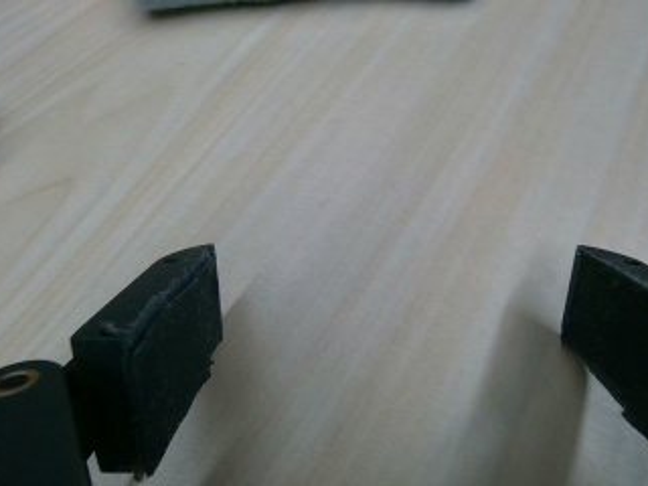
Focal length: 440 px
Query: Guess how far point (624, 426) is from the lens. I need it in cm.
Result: I'd say 8.9 cm.
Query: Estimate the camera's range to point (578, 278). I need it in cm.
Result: 8.1 cm or so.
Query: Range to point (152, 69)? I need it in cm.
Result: Maybe 14.9 cm.
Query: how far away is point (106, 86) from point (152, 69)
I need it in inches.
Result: They're about 0.6 in apart.
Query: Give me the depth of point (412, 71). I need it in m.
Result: Close to 0.142 m.
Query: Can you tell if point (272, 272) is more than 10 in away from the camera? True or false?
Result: false
